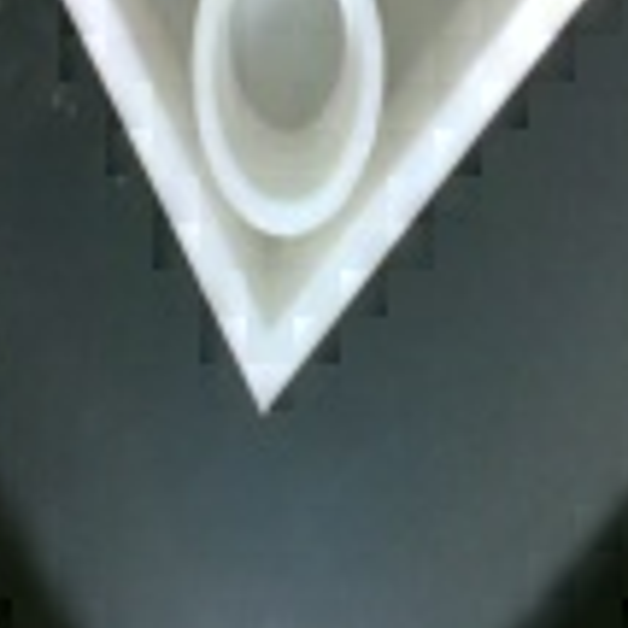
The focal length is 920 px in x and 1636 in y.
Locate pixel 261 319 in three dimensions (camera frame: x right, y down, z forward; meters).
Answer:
(-0.009, 0.001, 0.155)

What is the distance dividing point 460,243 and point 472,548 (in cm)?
3.9

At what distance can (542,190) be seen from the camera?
0.616 ft

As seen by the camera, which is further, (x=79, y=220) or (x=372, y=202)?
(x=79, y=220)

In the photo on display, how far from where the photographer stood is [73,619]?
0.20 meters

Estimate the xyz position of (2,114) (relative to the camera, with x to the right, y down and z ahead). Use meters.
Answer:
(-0.060, -0.022, 0.179)

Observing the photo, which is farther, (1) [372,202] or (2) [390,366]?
(2) [390,366]

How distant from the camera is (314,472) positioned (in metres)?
0.20

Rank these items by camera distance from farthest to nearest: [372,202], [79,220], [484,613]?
[484,613], [79,220], [372,202]

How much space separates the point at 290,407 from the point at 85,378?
4.2 cm

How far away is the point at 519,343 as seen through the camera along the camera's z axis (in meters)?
0.19

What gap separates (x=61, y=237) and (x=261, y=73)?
1.77 inches

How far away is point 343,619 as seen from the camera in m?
0.20

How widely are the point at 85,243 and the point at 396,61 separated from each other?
65 mm

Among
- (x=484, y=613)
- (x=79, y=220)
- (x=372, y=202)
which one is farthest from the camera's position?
(x=484, y=613)

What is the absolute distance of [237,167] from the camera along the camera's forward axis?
0.15 meters

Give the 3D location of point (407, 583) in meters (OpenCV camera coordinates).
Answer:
(0.020, 0.033, 0.203)

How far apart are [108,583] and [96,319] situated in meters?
0.03

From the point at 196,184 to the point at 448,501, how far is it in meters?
0.08

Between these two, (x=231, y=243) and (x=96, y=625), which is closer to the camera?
(x=231, y=243)

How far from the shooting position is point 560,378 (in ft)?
0.64

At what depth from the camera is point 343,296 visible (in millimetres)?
156

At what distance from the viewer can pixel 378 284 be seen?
0.623 ft
